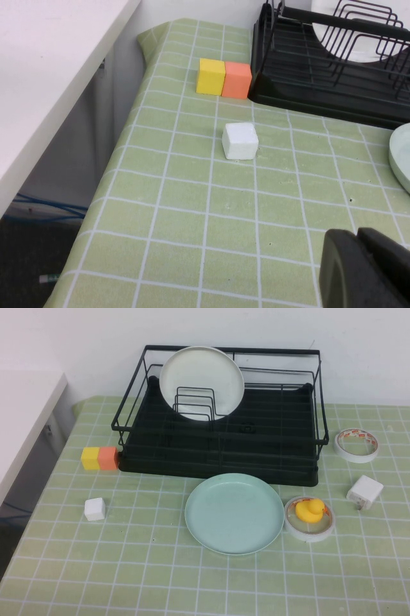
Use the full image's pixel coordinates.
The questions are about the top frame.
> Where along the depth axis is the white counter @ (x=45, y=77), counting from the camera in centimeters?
46.6
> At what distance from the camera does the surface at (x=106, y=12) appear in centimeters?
63.5
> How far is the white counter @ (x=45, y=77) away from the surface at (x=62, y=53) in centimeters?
6.5
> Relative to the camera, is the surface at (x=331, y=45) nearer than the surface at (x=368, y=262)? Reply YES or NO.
NO.
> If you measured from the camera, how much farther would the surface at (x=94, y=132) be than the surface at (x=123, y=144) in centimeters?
50.3
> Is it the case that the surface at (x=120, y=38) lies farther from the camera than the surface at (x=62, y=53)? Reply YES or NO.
YES.
